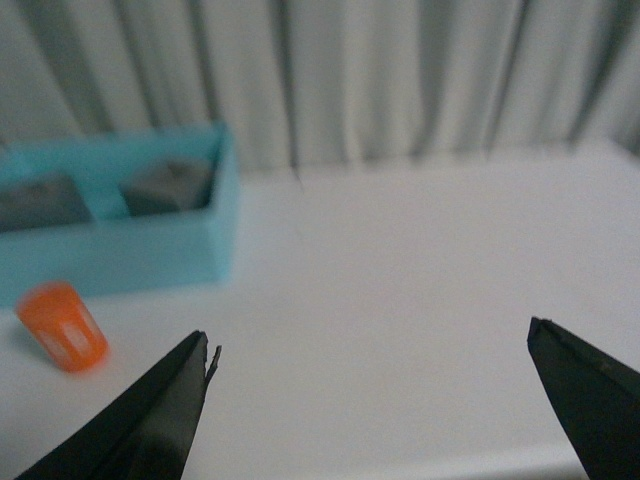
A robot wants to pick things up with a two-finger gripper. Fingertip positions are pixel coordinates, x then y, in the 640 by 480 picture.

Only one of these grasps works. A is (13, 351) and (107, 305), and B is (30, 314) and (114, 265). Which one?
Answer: A

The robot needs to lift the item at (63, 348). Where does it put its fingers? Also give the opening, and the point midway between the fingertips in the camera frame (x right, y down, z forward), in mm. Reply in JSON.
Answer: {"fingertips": [[22, 350], [100, 307]], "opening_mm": 69, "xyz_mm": [-239, 77, 366]}

